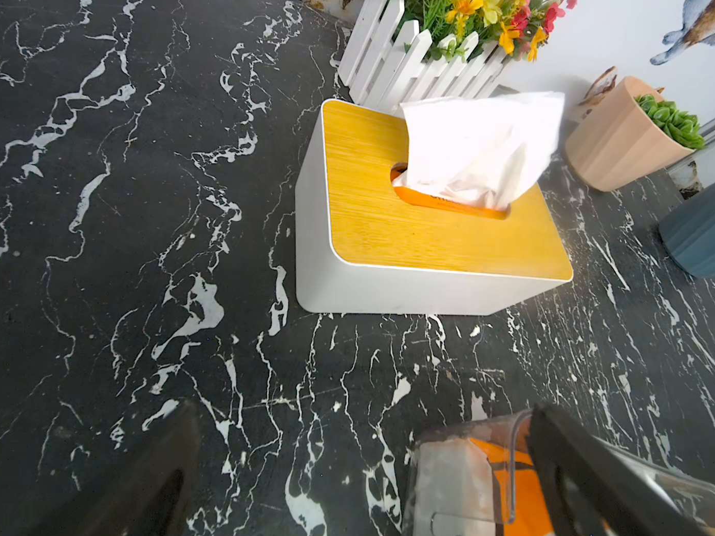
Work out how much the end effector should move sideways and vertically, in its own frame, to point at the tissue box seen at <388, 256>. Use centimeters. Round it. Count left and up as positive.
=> (-1, -2)
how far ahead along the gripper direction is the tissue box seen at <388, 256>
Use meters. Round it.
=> 0.12
